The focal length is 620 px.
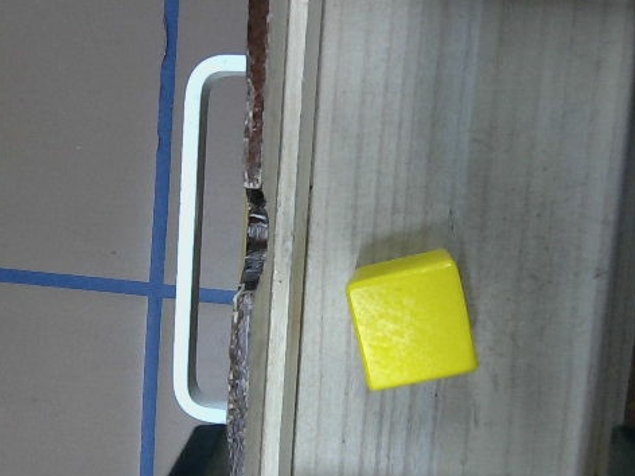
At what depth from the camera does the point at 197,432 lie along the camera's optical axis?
0.14 metres

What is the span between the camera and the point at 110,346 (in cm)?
45.1

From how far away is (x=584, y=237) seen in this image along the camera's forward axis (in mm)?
295

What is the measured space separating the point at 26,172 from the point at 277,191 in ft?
0.83

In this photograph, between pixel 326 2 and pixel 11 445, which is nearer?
pixel 326 2

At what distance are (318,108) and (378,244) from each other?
7.3 cm

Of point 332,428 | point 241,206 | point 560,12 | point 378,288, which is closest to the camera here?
point 378,288

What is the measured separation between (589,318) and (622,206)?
0.06 meters

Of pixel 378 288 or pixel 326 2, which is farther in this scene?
pixel 326 2

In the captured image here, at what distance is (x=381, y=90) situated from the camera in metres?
0.30

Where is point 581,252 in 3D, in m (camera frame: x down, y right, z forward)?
(0.007, 0.128, 0.296)

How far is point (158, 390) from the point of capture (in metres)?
0.45

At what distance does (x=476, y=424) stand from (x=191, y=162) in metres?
0.19

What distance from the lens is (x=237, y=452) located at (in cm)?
25.4

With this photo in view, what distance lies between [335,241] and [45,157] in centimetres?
24.4

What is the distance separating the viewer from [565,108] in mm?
291

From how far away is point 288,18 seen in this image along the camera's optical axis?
26.5 cm

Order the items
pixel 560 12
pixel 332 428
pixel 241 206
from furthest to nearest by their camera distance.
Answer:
pixel 241 206
pixel 332 428
pixel 560 12

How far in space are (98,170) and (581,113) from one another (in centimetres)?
31.6

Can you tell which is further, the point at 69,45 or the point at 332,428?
the point at 69,45

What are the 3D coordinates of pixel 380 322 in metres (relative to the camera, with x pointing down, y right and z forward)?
(0.036, 0.026, 0.263)

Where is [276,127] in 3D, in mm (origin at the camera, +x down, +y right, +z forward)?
(-46, -17, 261)

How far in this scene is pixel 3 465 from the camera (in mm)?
465
